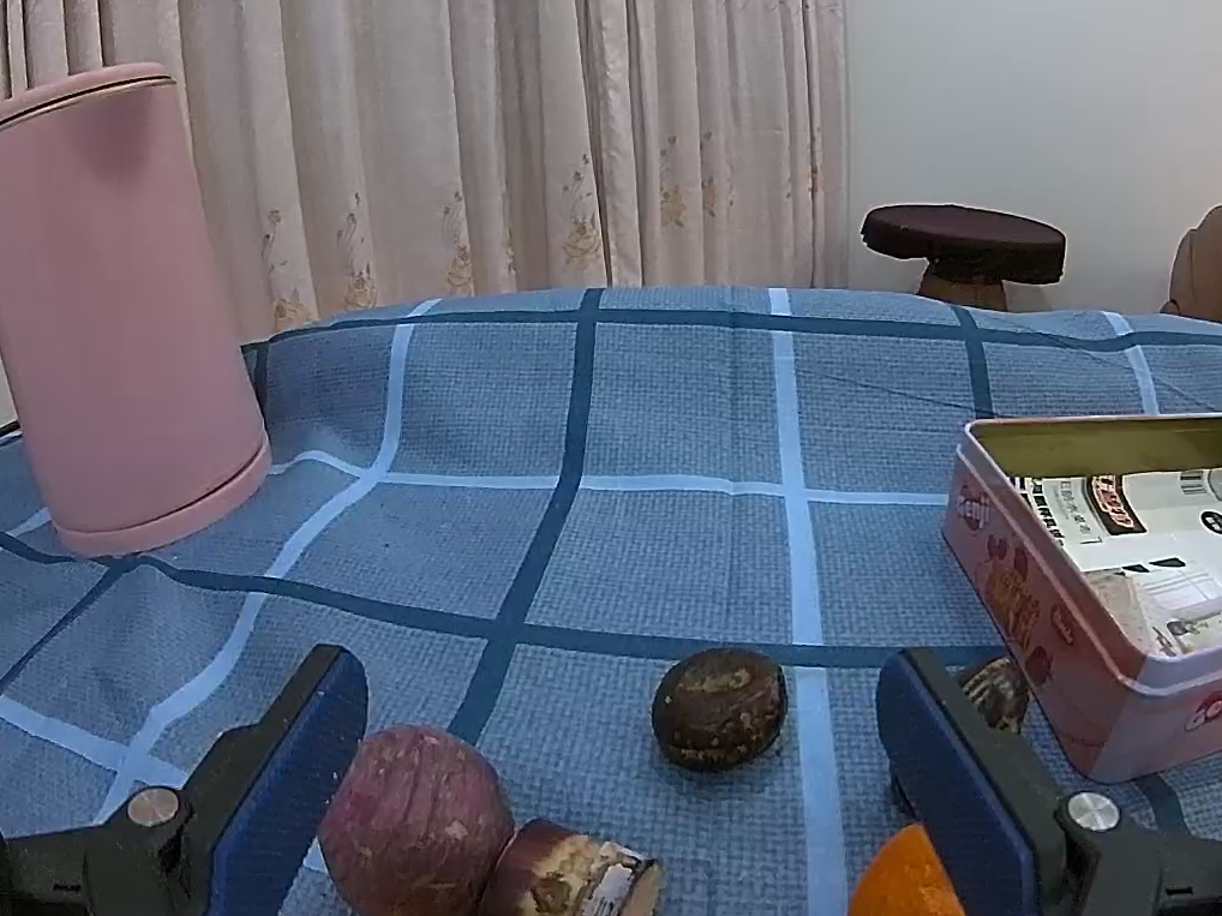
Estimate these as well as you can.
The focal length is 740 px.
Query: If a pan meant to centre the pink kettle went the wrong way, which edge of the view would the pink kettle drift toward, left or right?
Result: Left.
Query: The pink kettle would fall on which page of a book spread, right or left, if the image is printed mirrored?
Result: Right.
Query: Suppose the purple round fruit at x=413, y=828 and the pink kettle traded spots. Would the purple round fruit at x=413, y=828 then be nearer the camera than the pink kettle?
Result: No.
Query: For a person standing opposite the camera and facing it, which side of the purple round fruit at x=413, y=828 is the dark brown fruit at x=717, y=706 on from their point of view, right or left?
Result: Left.
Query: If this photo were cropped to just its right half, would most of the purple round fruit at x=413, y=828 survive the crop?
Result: No.
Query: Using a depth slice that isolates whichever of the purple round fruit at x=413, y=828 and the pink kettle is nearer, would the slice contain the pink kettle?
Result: No.
